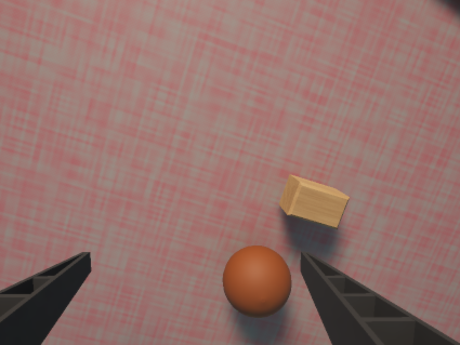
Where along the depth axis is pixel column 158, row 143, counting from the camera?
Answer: 18.8 centimetres
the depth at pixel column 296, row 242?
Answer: 20.8 centimetres
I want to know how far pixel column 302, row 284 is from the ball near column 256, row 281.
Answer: 5.8 centimetres
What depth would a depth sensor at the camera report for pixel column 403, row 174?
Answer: 20.5 centimetres
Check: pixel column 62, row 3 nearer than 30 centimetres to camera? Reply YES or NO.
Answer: YES
